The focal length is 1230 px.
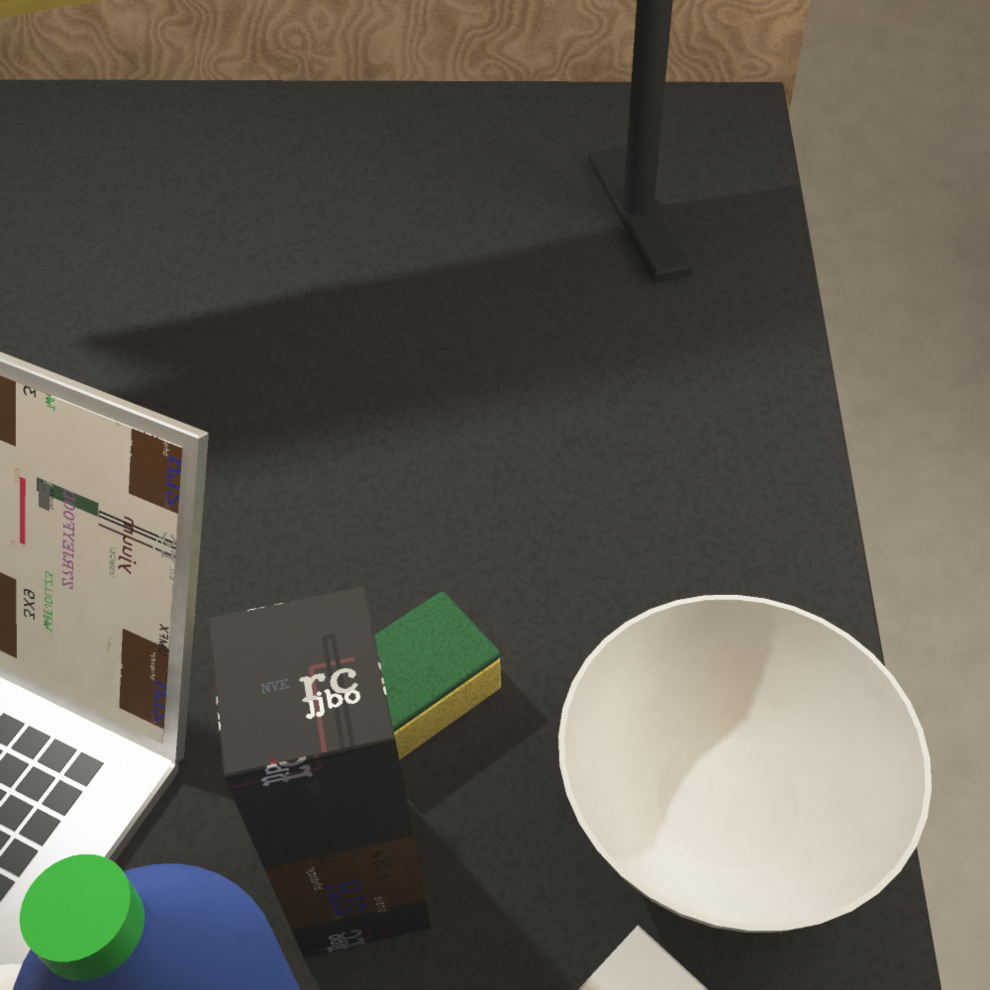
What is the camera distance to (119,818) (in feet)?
2.211

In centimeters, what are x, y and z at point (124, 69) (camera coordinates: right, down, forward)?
(-34.1, -39.1, 113.5)

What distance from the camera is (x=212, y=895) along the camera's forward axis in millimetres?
400

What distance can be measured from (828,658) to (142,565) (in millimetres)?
375

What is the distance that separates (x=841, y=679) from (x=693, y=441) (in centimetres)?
22.6

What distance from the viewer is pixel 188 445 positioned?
0.604 metres

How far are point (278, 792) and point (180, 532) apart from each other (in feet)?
0.603

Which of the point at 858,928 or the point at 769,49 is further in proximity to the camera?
the point at 769,49

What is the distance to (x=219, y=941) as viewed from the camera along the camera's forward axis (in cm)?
38.3

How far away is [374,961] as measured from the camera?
0.634 m

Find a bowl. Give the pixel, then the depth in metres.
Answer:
[744, 763], 0.693 metres

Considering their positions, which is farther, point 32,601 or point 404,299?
point 404,299

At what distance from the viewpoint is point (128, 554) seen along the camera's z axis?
2.128ft

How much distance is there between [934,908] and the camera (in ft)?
4.930

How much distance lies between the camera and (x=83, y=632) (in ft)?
2.248

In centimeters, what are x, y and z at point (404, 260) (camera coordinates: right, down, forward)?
(-7.2, -18.5, 97.4)

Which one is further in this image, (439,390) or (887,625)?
(887,625)

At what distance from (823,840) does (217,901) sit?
37.5 cm
